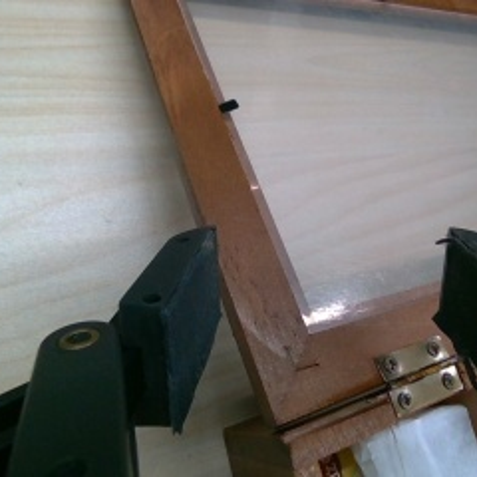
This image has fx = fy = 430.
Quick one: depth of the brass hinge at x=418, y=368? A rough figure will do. I'd estimate 12 centimetres.
